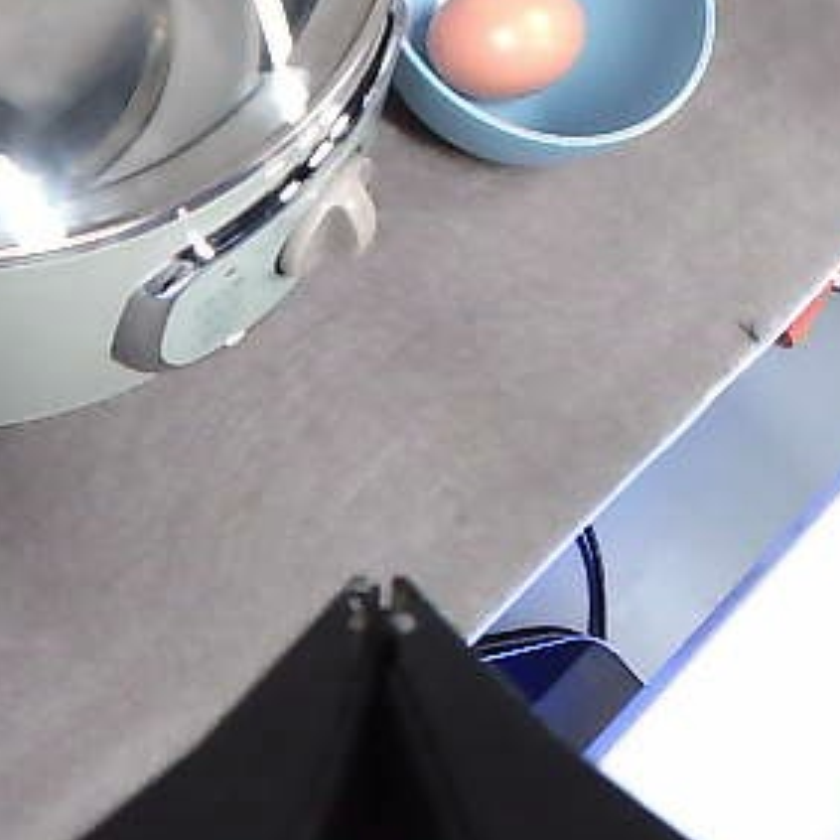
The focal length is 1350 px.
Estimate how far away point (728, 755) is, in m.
0.428
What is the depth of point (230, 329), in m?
0.377
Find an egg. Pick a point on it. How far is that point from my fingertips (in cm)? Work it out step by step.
Where the fingertips would meet: at (378, 623), depth ≈ 13.3 cm
Egg: at (507, 37), depth ≈ 45.0 cm
Ahead = object depth − fingertip depth = 45.0 − 13.3 = 31.7 cm
Right of the fingertips ≈ 4.3 cm
Down from the fingertips ≈ -13.1 cm
Straight-line distance = √(ahead² + right² + down²) = √(31.7² + 4.3² + (-13.1)²) = 34.6 cm
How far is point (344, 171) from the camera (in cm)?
35.5
